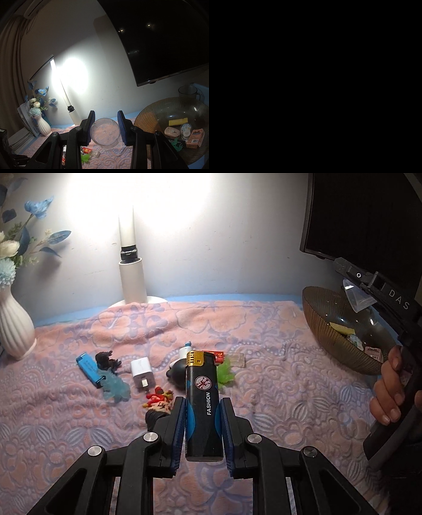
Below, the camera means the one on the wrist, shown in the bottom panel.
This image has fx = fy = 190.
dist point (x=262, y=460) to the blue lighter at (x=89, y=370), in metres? around 0.26 m
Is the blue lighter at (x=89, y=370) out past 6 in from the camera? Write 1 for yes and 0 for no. 1
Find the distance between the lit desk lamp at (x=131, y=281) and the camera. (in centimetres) around 32 cm
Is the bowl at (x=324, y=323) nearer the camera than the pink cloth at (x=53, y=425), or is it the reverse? the pink cloth
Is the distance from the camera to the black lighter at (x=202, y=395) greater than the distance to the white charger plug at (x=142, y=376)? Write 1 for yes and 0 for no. 0
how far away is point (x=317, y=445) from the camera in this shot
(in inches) around 7 in
